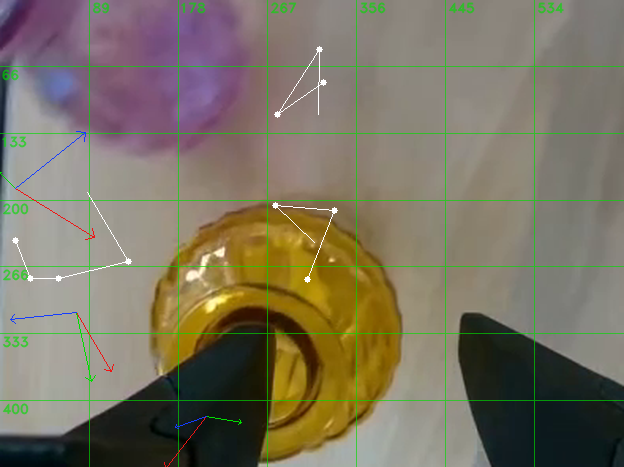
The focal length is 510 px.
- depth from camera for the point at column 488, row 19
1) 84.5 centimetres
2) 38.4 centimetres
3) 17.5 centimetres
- 3
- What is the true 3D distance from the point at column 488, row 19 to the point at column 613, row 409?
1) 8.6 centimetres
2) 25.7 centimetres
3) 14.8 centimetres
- 3
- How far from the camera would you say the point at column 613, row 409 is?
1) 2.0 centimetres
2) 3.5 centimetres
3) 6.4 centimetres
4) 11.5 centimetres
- 3
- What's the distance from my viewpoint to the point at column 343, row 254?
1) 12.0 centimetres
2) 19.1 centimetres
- 1
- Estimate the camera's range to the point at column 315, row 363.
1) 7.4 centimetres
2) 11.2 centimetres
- 2
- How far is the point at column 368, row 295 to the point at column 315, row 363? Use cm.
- 2.0 centimetres
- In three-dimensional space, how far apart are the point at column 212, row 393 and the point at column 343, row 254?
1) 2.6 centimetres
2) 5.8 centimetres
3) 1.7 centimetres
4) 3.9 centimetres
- 2
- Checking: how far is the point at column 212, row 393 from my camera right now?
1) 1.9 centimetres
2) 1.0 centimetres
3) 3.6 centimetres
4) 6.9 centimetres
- 4
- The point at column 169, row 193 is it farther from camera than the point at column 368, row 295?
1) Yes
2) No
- 1
